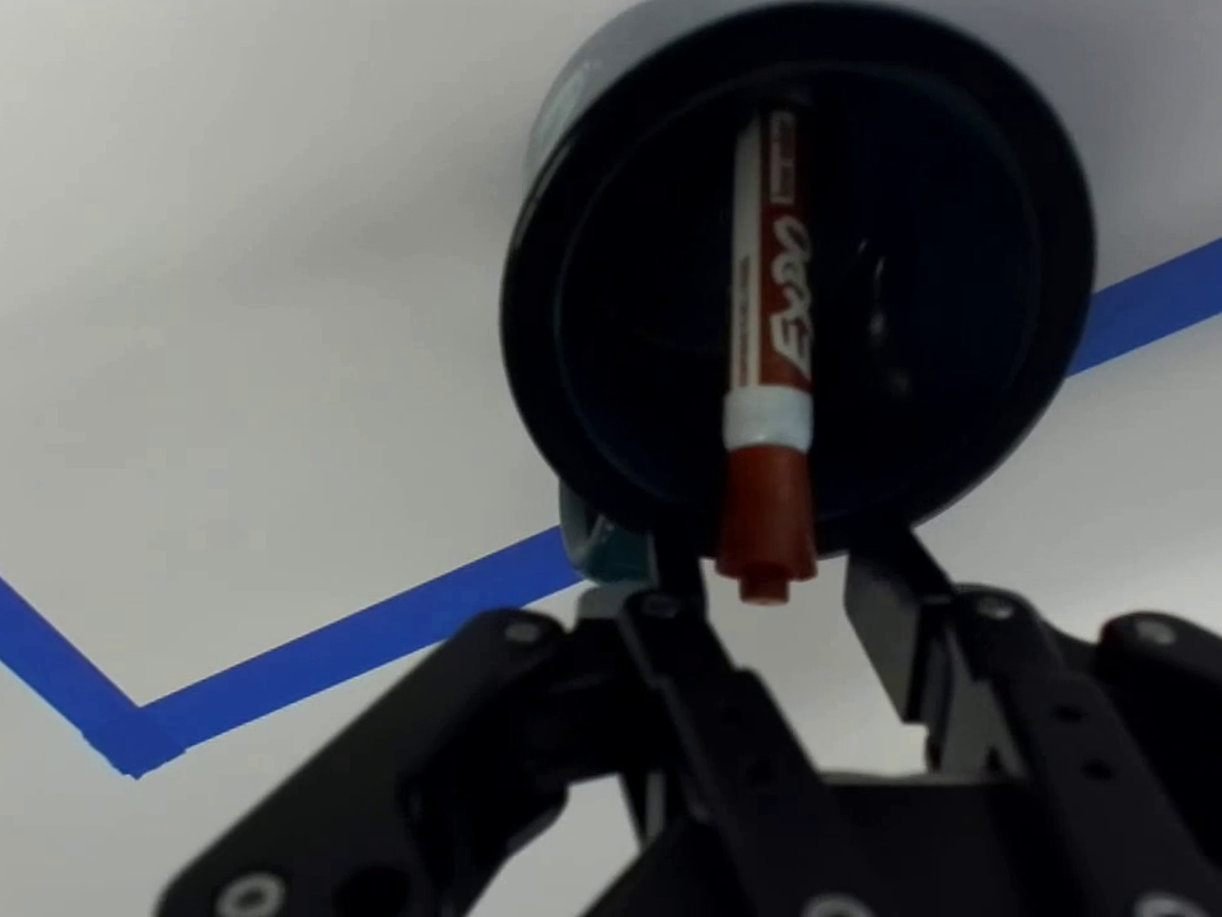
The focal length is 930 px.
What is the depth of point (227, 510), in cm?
28.2
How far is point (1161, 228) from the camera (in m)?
0.262
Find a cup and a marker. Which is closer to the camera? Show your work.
Cup: pixel (1063, 254), depth ≈ 16.2 cm
Marker: pixel (772, 305), depth ≈ 18.4 cm
Comparison: 16.2 < 18.4
Closer to the camera: cup
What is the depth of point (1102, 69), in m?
0.237
